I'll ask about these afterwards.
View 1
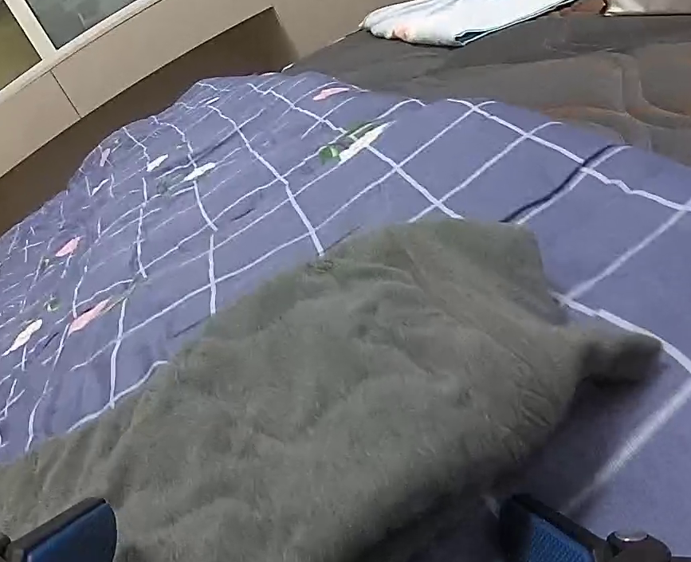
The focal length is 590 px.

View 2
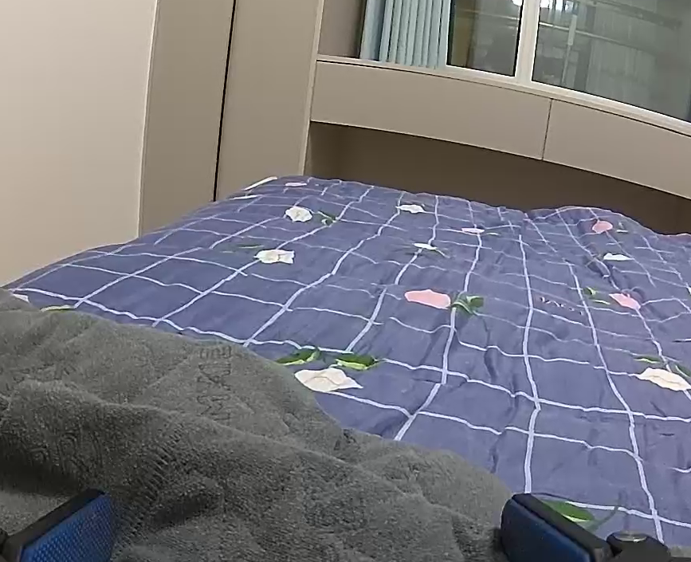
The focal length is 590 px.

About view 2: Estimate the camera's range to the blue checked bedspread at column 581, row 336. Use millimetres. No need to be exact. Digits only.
495

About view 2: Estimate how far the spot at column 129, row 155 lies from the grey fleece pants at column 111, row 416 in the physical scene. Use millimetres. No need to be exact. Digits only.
1776

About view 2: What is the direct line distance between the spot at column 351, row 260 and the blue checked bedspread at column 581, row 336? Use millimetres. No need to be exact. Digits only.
245

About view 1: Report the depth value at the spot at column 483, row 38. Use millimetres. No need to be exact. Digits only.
734

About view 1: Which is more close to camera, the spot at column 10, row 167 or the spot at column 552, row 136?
spot at column 552, row 136

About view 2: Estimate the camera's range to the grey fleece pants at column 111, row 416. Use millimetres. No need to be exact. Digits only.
135

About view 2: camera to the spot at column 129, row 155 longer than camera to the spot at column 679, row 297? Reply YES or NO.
YES.

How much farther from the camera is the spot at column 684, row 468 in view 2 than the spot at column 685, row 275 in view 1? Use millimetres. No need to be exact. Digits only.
116

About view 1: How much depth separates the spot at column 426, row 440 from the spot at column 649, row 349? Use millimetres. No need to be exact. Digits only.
29

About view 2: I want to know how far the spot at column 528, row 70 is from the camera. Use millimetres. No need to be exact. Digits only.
2160

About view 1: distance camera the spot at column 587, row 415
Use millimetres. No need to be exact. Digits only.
140

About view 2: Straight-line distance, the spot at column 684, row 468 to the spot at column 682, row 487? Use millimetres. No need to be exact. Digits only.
23

